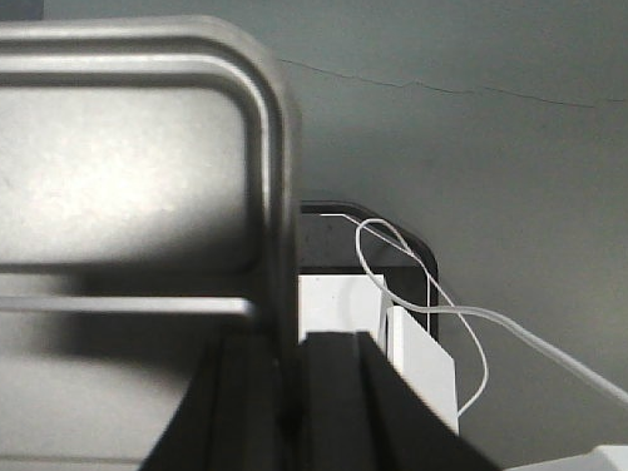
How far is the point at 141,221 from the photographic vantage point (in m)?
0.127

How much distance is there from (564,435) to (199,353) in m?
1.528

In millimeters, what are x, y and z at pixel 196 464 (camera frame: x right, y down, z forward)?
(-15, 29, 79)

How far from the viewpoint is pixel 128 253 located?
0.128 m

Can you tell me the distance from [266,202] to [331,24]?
2.823 feet

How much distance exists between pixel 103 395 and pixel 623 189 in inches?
38.62

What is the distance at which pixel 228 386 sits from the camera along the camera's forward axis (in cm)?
9.8

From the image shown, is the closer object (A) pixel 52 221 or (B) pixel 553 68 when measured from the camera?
(A) pixel 52 221

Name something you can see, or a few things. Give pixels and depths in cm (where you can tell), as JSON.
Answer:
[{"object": "tray", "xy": [70, 167], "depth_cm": 12.4}, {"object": "white cable", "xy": [440, 310]}]

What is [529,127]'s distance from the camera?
36.11 inches

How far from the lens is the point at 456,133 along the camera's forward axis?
3.019ft

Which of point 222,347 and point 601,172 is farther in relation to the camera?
point 601,172

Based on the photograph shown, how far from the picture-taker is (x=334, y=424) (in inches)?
3.62

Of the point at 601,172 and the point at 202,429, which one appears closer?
the point at 202,429

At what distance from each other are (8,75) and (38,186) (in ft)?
0.074

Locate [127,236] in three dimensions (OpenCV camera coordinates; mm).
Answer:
(-39, 0, 127)

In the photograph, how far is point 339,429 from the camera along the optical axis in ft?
0.300

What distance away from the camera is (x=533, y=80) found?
899 millimetres
